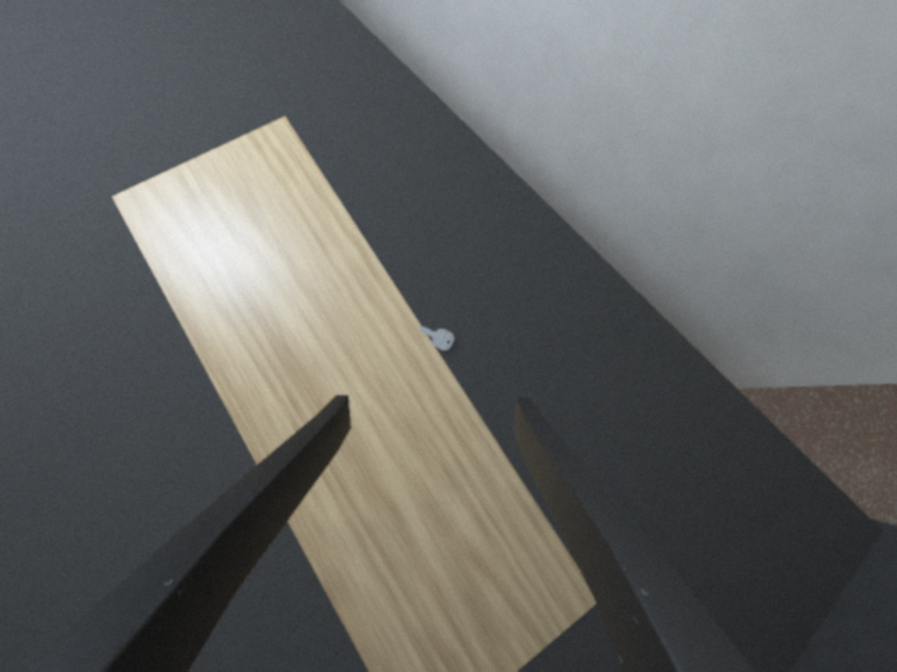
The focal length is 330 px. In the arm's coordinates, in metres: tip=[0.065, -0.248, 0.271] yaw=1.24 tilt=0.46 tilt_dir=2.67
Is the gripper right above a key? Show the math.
Key: pixel (439, 338)
Where the gripper would land: (430, 404)
Offset right in the image ≈ 0.009 m
Offset up in the image ≈ 0.077 m
Image right, in the arm's axes = (cos(yaw), sin(yaw)) = (cos(1.24), sin(1.24)) = (0.325, 0.946)
Image up, in the arm's axes = (-sin(yaw), cos(yaw)) = (-0.946, 0.325)
Move = offset right × image right + offset up × image up = 0.009 × (0.325, 0.946) + 0.077 × (-0.946, 0.325) = (-0.070, 0.034) m
Goal = tip + move = (0.065, -0.248) + (-0.070, 0.034) = (-0.005, -0.214) m
Distance to move = √((-0.070)² + 0.034²) = 0.078 m
Lined up (within 0.02 m)? 0.078 ≥ 0.02, so no
